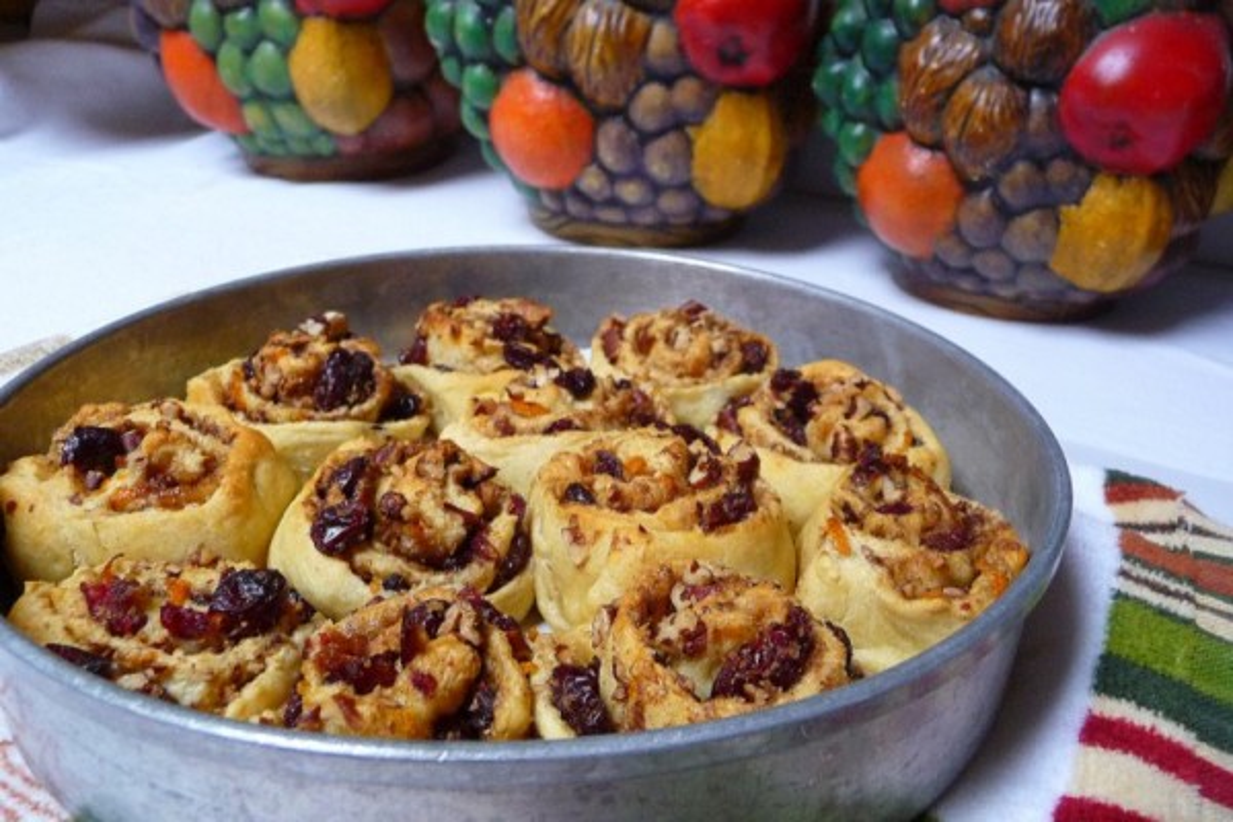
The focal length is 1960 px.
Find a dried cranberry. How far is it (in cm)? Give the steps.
Location: (769, 658)
Edge pixels: (712, 695), (812, 625)
Span in pixels = √((812 - 712)² + (695 - 625)²) = 122 px
True span ≈ 2.6 cm
Depth = focal length × true span / span in pixels = 1960 × 2.6 / 122 = 41.8 cm
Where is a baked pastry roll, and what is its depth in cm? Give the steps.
Location: (689, 656)
Edge pixels: (537, 681), (837, 627)
Span in pixels = √((837 - 537)² + (681 - 627)²) = 305 px
True span ≈ 6.6 cm
Depth = focal length × true span / span in pixels = 1960 × 6.6 / 305 = 42.4 cm
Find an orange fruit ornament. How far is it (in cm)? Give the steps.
Location: (909, 194)
Edge pixels: (890, 132), (927, 257)
Span in pixels = √((927 - 890)² + (257 - 132)²) = 130 px
True span ≈ 4.1 cm
Depth = focal length × true span / span in pixels = 1960 × 4.1 / 130 = 61.8 cm
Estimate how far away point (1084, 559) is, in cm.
48.5
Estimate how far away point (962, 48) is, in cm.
57.8
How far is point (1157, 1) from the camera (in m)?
0.56
